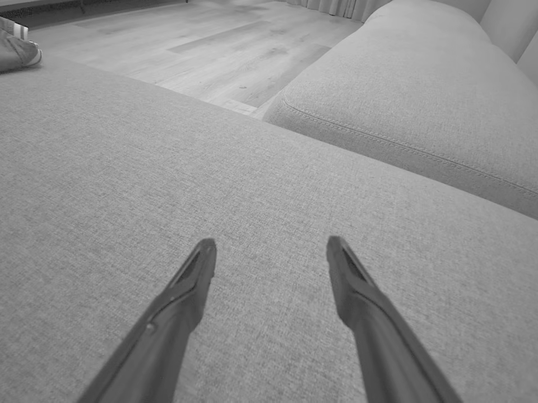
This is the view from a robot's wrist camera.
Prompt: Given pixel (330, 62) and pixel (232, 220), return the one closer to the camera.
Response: Pixel (232, 220) sits closer.

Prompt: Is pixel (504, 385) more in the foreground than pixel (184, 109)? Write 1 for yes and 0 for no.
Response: 1

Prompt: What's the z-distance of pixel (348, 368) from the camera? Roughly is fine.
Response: Approximately 12 cm.

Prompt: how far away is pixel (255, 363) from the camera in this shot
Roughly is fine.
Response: Roughly 11 cm from the viewpoint.

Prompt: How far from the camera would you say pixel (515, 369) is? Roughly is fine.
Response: About 13 cm from the camera.

